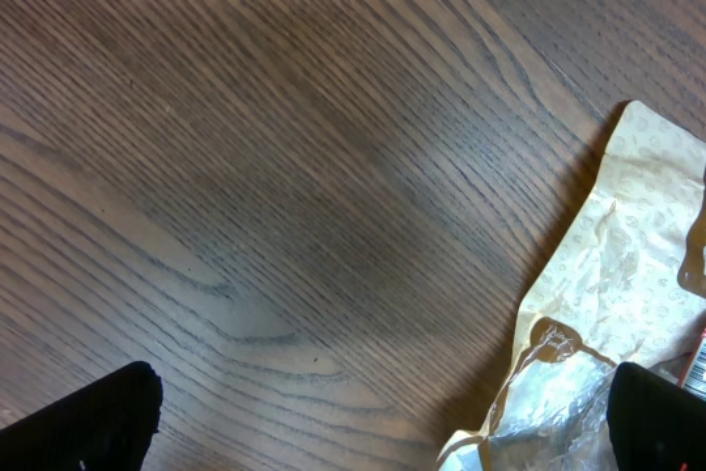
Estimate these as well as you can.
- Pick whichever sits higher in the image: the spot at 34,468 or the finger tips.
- the finger tips
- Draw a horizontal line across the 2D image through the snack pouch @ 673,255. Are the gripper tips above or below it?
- below
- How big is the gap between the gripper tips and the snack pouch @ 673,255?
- 14.3 centimeters
